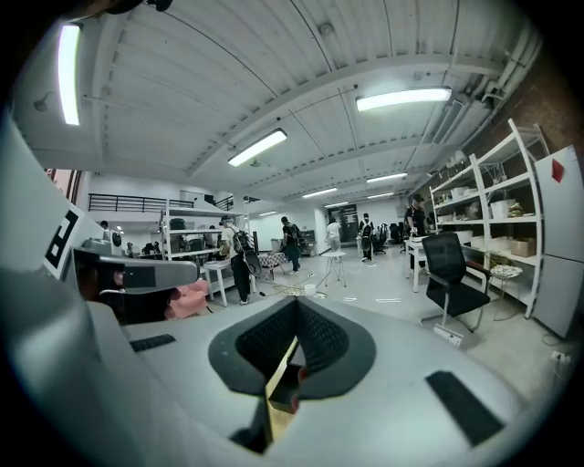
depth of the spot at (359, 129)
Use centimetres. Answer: 207.8cm.
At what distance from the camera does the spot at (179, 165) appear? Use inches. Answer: 95.8in.
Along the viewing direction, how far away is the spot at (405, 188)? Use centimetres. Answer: 450.9cm.
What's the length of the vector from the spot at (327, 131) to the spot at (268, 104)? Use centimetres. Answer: 120.1cm.
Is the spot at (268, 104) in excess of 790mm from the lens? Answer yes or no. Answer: Yes.
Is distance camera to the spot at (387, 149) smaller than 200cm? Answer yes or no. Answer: No.
